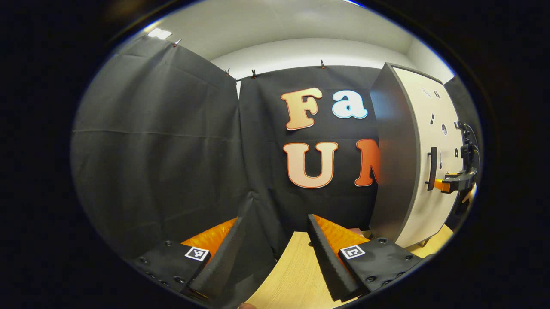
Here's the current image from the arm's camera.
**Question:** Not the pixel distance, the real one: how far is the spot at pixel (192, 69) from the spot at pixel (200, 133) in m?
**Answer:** 0.423 meters

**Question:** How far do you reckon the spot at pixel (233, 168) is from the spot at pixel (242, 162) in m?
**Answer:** 0.115 meters

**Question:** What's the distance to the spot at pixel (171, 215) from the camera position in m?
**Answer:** 0.391 meters

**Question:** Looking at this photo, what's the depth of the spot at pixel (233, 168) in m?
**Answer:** 0.804 meters

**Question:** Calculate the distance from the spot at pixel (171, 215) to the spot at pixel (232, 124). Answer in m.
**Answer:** 0.697 meters

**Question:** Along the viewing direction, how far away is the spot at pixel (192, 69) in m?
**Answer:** 0.498 meters

